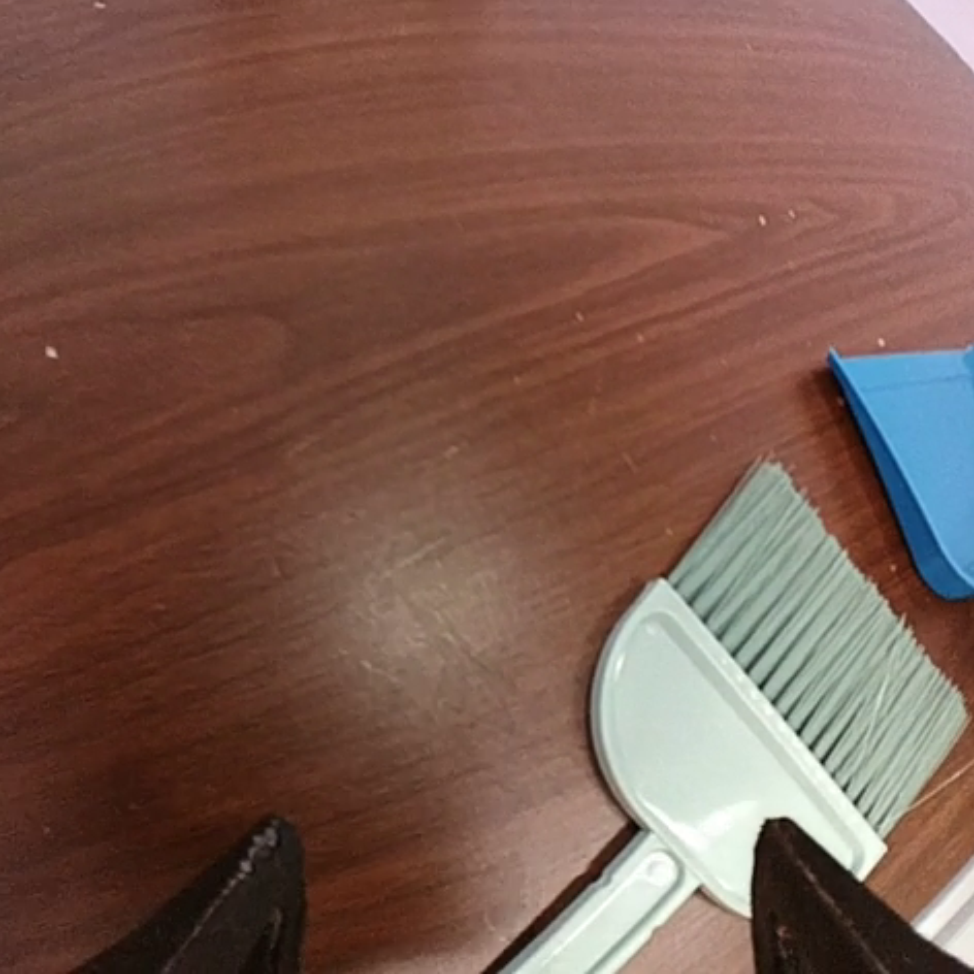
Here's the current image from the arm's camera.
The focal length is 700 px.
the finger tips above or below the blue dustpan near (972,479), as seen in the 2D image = below
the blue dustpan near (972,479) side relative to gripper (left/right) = right
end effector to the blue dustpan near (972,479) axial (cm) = 18
